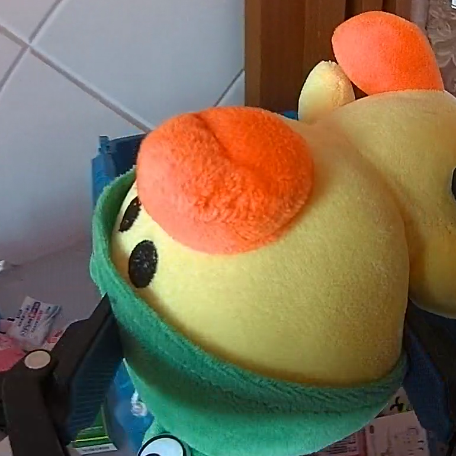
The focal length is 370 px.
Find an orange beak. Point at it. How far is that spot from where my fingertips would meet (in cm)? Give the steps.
Where the fingertips would meet: at (252, 284), depth: about 13.1 cm
Orange beak: at (224, 179), depth: about 7.8 cm
Forward = object depth - fingertip depth = 7.8 - 13.1 = -5.3 cm
Right of the fingertips: about -0.6 cm
Down from the fingertips: about -3.7 cm
Straight-line distance = sqrt(forward^2 + right^2 + down^2) = sqrt((-5.3)^2 + (-0.6)^2 + (-3.7)^2) = 6.5 cm
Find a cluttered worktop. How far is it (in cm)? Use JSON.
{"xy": [37, 269], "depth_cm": 63.2}
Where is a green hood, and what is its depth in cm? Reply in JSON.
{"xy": [256, 405], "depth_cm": 7.7}
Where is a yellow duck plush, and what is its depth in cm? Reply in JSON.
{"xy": [315, 262], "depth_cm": 8.1}
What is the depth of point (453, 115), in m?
0.11
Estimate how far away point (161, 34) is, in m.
0.64
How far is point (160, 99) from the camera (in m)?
0.70
